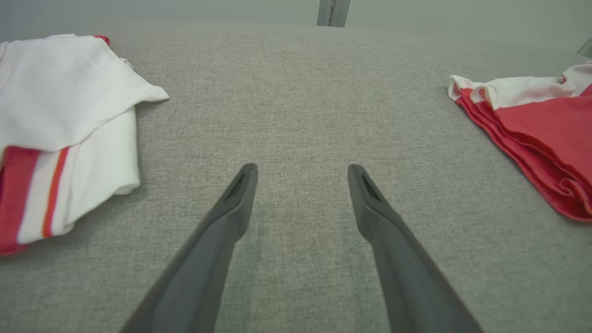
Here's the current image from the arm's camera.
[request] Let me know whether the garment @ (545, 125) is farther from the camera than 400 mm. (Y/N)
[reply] N.
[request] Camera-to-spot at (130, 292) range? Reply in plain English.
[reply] The camera is separated from the spot at (130, 292) by 96 mm.
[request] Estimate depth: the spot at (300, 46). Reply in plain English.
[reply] The estimated depth of the spot at (300, 46) from the camera is 248 mm.
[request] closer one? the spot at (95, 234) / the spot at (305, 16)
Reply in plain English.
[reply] Depth-wise, of the spot at (95, 234) and the spot at (305, 16), the nearer is the spot at (95, 234).
